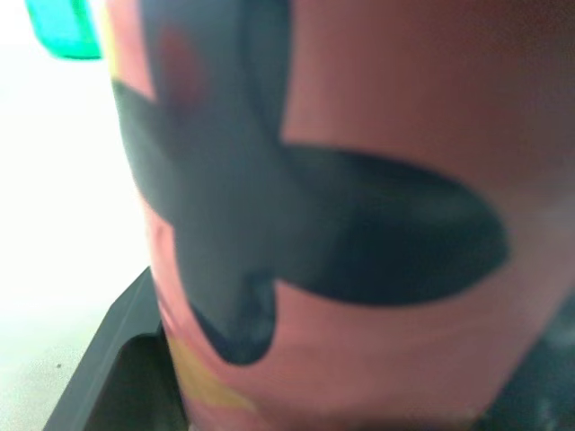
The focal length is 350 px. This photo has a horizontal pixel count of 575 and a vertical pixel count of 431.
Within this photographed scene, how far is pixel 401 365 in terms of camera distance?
5.5cm

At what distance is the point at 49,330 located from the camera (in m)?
0.105

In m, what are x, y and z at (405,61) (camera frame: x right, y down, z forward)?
(0.013, -0.017, 0.039)

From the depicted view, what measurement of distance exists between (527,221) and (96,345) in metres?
0.070

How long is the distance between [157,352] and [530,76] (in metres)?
0.070

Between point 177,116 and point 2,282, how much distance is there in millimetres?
113

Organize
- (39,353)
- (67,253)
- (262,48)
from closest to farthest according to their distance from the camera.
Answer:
(262,48)
(39,353)
(67,253)

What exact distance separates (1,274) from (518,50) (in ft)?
0.510

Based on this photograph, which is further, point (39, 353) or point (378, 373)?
point (39, 353)

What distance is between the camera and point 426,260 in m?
0.048

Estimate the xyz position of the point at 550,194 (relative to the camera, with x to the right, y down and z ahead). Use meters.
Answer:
(0.034, -0.003, 0.045)

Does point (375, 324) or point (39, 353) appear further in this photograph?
point (39, 353)

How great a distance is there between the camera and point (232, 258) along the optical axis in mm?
55

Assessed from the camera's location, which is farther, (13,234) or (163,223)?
(13,234)

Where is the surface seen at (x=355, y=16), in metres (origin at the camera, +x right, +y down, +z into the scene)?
(0.007, -0.021, 0.036)

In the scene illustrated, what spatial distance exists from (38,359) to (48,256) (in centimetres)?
4.7

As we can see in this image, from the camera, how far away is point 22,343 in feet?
0.332

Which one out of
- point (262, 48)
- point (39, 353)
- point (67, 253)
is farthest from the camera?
point (67, 253)

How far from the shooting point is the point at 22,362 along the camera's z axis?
9.6 centimetres

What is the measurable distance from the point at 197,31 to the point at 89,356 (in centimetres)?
5.4

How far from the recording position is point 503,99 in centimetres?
4.0

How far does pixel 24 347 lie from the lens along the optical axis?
100mm

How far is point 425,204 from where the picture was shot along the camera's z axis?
44 millimetres
